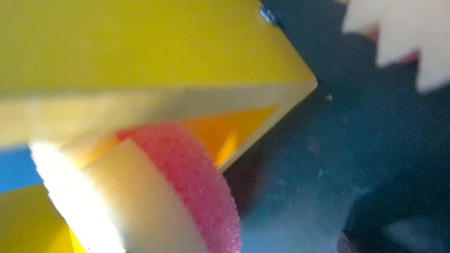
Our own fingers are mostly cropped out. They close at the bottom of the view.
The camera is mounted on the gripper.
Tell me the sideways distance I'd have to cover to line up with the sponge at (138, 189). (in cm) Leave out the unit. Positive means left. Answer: +3.3
